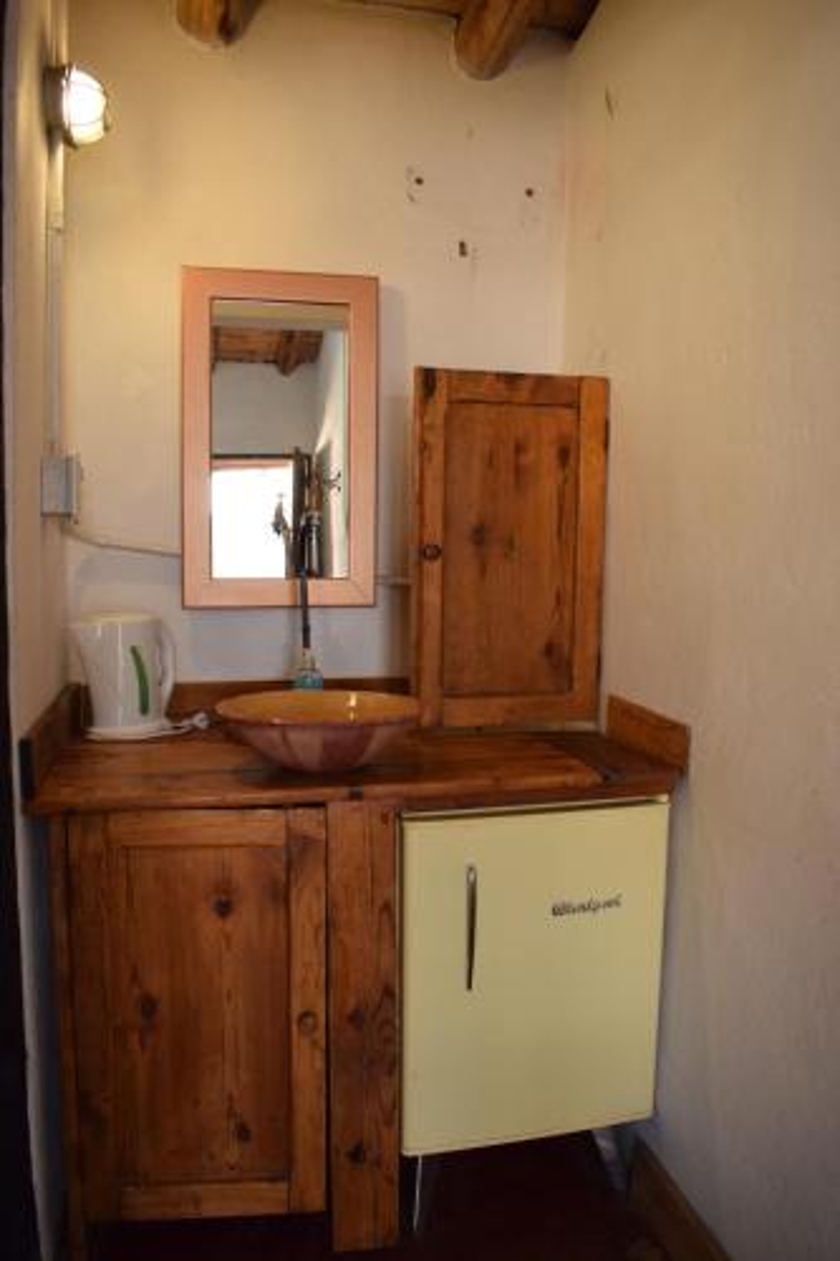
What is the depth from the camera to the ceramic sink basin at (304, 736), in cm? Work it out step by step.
Edges: (217, 717), (418, 717)
Physical span across the view ≈ 31.3 cm
Apparent span = 418 − 217 = 201 px
Focal length ≈ 800 px
Distance = focal length × physical span ÷ apparent span = 800 × 31.3 ÷ 201 = 124.6 cm
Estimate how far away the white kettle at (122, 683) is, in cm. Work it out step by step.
Edges: (123, 611), (123, 738)
Physical span across the view ≈ 23.7 cm
Apparent span = 738 − 611 = 127 px
Distance = focal length × physical span ÷ apparent span = 800 × 23.7 ÷ 127 = 149.3 cm
